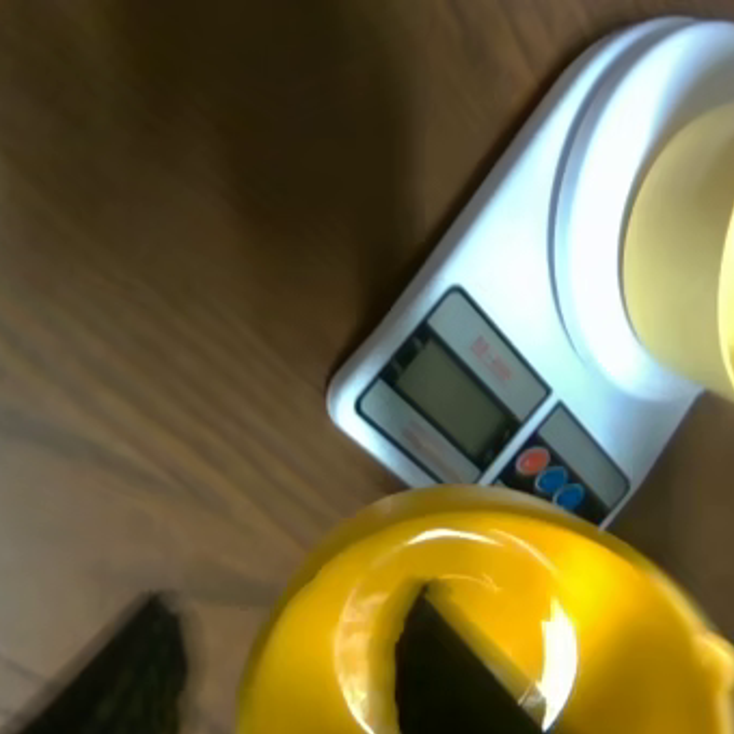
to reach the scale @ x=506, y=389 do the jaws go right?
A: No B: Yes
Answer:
B
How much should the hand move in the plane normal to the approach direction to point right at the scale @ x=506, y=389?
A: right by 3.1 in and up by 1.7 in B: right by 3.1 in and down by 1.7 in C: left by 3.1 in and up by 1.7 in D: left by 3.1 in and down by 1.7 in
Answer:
B
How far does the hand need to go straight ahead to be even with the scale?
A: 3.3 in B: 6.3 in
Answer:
B
